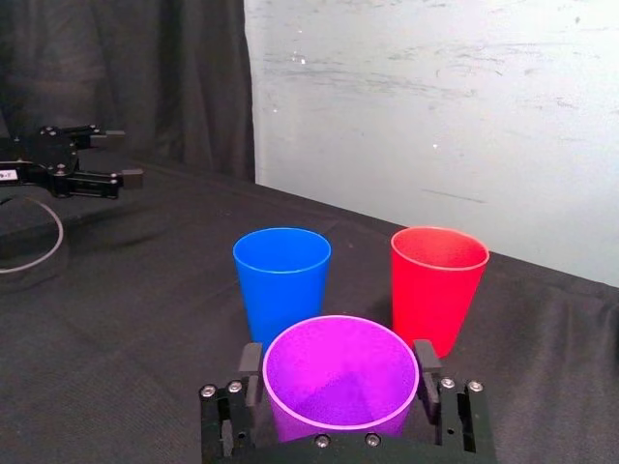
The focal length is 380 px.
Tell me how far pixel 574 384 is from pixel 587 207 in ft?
1.50

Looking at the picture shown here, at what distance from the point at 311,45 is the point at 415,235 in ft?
2.16

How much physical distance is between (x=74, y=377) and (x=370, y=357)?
201 mm

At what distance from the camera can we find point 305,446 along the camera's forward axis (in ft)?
0.38

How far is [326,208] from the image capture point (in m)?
0.54

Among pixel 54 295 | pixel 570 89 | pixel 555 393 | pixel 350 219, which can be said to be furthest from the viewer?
pixel 570 89

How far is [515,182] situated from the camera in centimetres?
65.2

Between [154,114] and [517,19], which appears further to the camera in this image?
[154,114]

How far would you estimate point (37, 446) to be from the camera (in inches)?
8.09

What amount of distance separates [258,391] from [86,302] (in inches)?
9.55

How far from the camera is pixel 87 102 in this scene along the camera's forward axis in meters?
0.76

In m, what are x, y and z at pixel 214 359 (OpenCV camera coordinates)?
(-0.070, 0.086, 0.269)

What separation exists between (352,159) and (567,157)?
1.298ft

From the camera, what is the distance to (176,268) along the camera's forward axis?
15.01 inches

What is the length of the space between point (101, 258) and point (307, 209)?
260mm

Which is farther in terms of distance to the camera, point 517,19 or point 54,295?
point 517,19

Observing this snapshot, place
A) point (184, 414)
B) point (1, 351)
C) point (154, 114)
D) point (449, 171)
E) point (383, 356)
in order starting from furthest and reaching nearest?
point (154, 114) > point (449, 171) > point (1, 351) > point (184, 414) > point (383, 356)

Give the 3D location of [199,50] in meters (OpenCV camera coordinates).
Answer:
(-0.250, -0.415, 0.836)

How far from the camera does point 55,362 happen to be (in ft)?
0.86

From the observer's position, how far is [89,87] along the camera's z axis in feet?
2.45

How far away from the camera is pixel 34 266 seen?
1.237 feet

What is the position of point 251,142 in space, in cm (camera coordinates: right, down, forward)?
(-15.0, -23.5, 93.3)

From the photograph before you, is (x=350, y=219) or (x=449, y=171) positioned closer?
(x=350, y=219)
